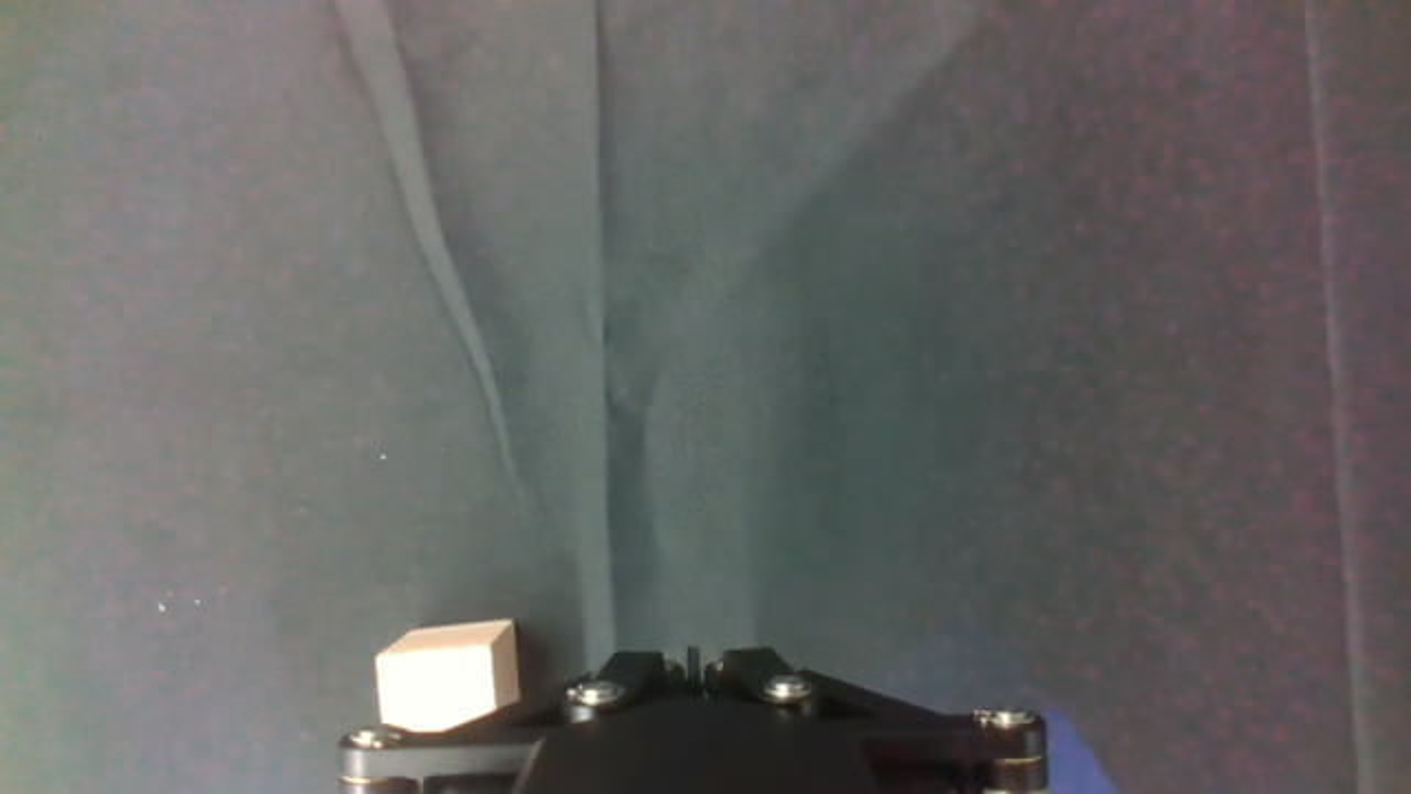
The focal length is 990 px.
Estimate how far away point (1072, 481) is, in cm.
28.2
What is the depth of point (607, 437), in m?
0.285
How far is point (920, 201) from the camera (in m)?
0.283
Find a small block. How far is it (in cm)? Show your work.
Location: (448, 669)
Opposite edges: (378, 685), (517, 670)
Span in pixels = sqrt((517 - 378)^2 + (685 - 670)^2) = 140 px
Actual span ≈ 3.6 cm
Depth = focal length * actual span / span in pixels = 990 * 3.6 / 140 = 25.5 cm
